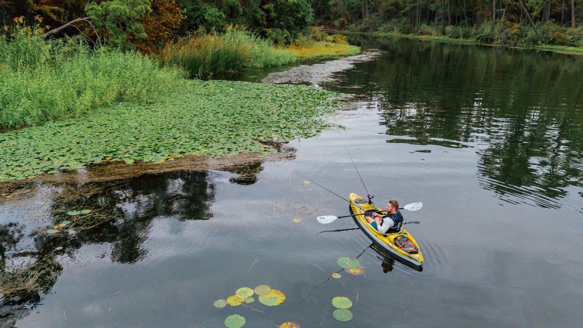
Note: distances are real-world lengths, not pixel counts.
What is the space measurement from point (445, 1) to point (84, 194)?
65.8 metres

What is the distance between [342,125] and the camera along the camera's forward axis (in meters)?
11.5

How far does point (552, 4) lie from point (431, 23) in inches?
842

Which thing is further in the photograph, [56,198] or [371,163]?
[371,163]

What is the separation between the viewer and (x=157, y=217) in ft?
20.6

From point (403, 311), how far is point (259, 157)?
5107 mm

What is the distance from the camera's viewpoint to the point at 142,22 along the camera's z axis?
1728 cm

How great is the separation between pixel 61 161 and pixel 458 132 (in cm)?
979

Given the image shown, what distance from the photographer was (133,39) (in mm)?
17797

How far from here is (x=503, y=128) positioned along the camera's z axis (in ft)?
37.2

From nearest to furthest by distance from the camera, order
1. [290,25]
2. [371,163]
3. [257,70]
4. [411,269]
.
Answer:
1. [411,269]
2. [371,163]
3. [257,70]
4. [290,25]

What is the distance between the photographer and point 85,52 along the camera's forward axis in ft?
47.5

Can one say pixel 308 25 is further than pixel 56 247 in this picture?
Yes

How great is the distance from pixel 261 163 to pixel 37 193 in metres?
4.14

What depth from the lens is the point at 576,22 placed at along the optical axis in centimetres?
4409

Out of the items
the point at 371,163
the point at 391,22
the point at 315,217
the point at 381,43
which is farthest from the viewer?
the point at 391,22

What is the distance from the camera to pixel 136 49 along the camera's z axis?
58.0 ft

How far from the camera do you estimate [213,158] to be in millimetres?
8594

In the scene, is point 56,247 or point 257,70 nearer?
point 56,247

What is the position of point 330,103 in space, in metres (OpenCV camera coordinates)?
(1.41, -2.16, 14.23)

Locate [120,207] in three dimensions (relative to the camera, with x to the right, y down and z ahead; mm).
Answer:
(-2826, 722, 6520)

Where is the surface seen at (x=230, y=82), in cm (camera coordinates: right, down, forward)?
(-271, -362, 1750)

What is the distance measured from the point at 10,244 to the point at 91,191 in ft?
5.48
